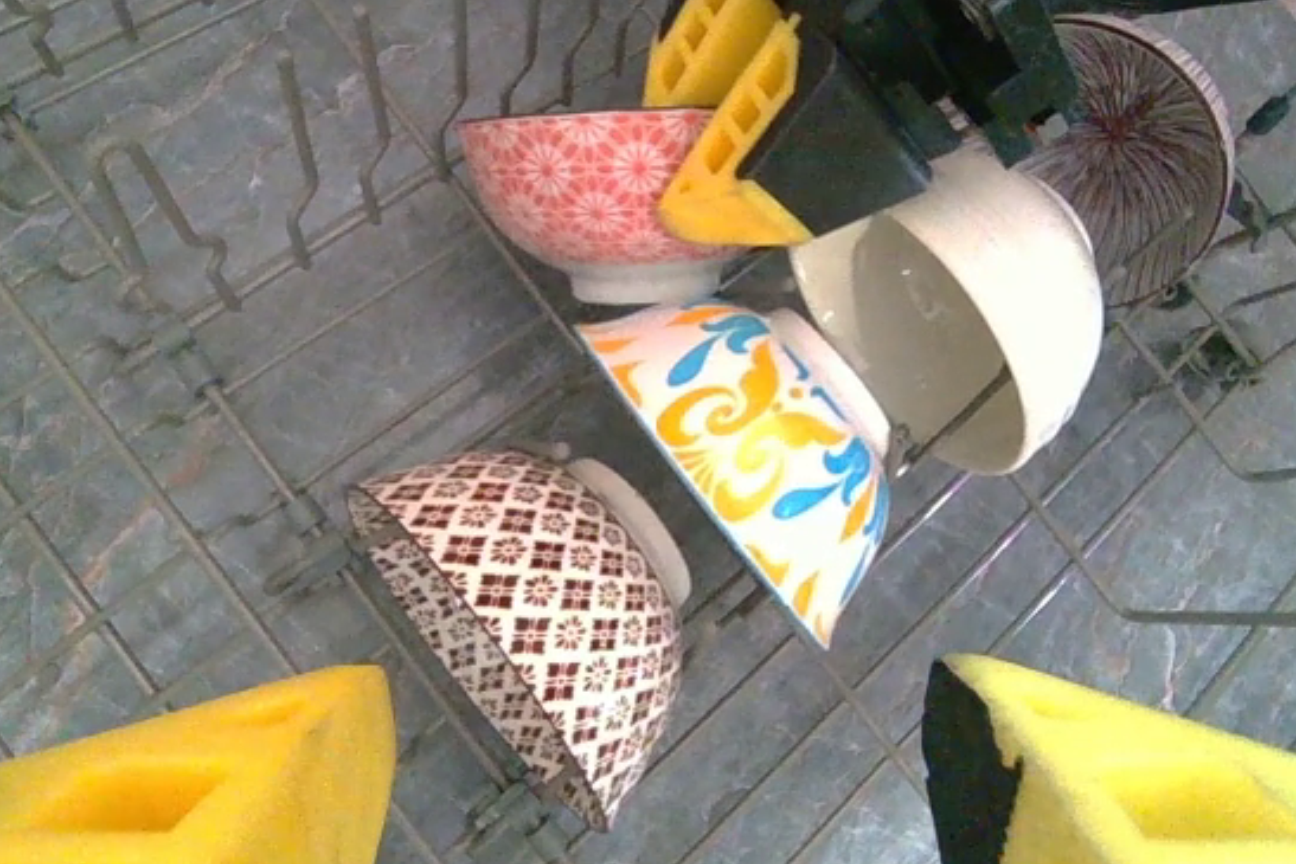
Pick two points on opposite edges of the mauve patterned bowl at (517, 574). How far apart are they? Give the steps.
True span ≈ 9.2 cm
Edges: (434, 464), (650, 752)
Apparent span = √((650 - 434)² + (752 - 464)²) = 360 px
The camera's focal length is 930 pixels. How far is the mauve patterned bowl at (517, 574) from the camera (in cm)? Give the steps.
Distance = focal length × true span / apparent span = 930 × 9.2 / 360 = 23.8 cm
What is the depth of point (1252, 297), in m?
0.456
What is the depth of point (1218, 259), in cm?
46.3
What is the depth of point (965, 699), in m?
0.081
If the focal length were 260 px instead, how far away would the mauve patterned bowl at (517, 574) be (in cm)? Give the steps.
Distance = focal length × true span / apparent span = 260 × 9.2 / 360 = 6.6 cm
